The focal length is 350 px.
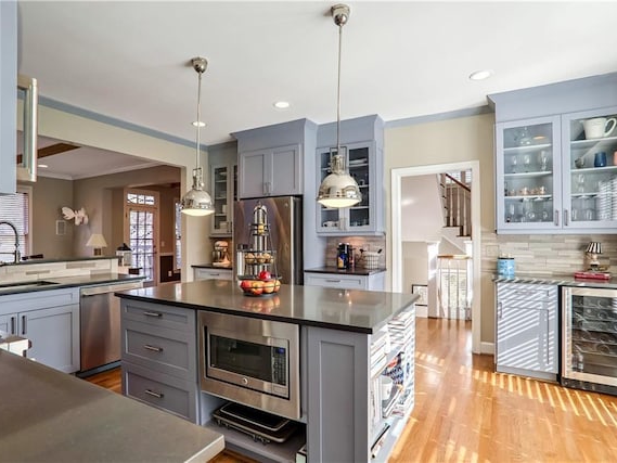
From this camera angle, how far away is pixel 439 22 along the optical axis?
2.25 m

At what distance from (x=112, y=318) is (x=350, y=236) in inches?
109

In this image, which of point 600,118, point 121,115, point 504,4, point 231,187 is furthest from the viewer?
point 231,187

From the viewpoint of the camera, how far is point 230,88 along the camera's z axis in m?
3.21

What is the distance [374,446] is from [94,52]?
3127 millimetres

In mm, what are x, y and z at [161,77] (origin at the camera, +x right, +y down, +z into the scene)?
(-1242, -1296, 2973)

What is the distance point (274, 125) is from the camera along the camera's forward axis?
431 centimetres

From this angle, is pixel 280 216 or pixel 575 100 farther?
pixel 280 216

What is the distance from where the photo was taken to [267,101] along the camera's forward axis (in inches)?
139

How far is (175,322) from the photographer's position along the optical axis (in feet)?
7.28

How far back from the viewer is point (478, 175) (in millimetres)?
3800

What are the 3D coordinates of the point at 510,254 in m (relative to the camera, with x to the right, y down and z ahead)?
(2.08, 0.24, 3.67)

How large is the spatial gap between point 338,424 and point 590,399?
2328 millimetres

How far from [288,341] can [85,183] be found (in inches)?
298

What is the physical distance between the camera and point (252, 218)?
443 cm

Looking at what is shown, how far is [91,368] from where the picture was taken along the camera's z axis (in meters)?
3.21

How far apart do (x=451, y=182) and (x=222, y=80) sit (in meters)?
4.95

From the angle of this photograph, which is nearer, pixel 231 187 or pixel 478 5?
pixel 478 5

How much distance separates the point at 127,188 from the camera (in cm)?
732

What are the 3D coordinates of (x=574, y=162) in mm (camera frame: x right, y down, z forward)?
(2412, -630, 3236)

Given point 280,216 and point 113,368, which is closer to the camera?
point 113,368

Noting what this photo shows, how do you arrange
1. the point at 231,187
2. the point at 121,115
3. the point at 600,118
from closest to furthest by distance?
the point at 600,118 → the point at 121,115 → the point at 231,187

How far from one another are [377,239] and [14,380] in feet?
12.5
